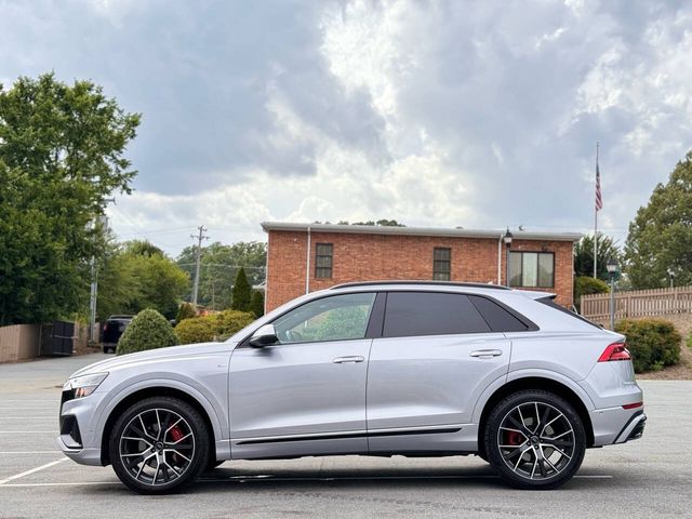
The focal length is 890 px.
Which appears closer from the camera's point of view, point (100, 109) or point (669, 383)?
point (669, 383)

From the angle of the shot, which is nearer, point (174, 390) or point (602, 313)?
point (174, 390)

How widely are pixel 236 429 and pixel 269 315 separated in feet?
3.41

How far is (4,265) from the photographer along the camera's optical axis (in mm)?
39406

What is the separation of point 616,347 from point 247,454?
10.8ft

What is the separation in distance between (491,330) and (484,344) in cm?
19

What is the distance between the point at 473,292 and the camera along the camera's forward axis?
7.98 metres

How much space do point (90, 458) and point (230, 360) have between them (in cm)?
142

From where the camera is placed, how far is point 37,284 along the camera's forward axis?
41.5 m

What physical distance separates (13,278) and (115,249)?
19.8 metres

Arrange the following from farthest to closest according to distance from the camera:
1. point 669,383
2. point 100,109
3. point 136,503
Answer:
point 100,109 > point 669,383 > point 136,503

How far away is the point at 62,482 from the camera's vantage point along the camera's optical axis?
823 cm

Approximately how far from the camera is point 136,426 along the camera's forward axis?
749 centimetres

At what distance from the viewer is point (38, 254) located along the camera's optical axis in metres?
40.9

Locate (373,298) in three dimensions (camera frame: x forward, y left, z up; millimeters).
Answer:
(7863, -242, -347)

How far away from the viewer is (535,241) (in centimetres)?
4266

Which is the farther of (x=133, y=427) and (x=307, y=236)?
(x=307, y=236)

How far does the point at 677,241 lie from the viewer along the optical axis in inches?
2598

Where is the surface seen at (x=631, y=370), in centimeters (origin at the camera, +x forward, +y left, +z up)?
(803, -257, -99)

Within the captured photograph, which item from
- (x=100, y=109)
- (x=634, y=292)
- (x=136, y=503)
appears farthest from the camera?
(x=100, y=109)

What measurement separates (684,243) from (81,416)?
64502 millimetres

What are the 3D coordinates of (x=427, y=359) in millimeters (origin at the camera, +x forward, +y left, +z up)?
(7520, -686, -841)

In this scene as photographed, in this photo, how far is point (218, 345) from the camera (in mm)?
7715
